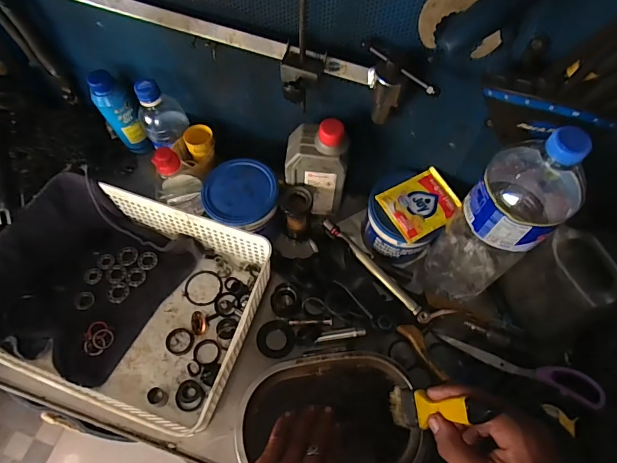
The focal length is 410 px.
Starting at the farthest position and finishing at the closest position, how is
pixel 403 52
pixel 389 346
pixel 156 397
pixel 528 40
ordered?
pixel 389 346 → pixel 156 397 → pixel 403 52 → pixel 528 40

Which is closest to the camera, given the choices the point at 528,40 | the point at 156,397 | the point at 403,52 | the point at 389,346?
the point at 528,40

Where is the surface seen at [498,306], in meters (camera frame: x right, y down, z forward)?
(0.267, 0.106, 0.580)

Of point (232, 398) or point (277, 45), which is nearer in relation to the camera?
point (277, 45)

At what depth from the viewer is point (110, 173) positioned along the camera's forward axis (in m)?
0.655

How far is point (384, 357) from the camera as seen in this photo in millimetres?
524

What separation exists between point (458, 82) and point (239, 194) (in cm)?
29.7

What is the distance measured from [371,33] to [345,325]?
14.18 inches

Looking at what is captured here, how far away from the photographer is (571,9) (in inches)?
13.76

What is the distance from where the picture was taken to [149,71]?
0.573 m

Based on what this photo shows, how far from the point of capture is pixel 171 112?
0.600 m

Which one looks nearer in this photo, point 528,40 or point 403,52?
point 528,40

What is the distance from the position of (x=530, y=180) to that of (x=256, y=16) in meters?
0.346

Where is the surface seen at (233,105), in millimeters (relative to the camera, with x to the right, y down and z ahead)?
(-106, -178, 585)

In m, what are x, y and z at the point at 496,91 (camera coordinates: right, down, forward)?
(0.179, -0.133, 0.394)

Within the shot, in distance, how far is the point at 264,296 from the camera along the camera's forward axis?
1.871 ft

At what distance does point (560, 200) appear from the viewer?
42.0 centimetres

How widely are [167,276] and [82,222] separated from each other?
149 millimetres

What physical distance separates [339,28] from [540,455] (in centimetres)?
43.5

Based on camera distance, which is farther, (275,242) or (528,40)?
(275,242)

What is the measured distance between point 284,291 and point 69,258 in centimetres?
31.4

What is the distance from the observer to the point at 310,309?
1.900ft

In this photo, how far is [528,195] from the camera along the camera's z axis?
1.491 ft
